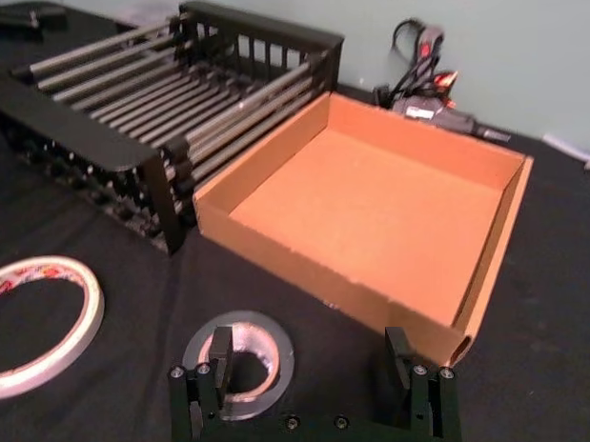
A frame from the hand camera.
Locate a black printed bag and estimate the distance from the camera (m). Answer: no black printed bag in view
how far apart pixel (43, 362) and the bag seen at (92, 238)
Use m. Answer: not in the image
